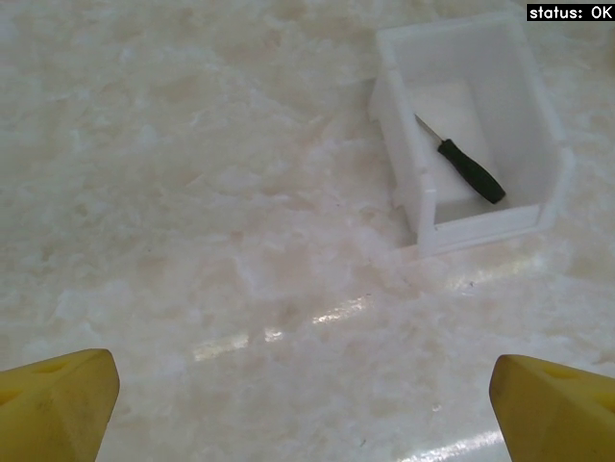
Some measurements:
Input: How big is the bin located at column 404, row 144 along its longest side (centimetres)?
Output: 18.5 cm
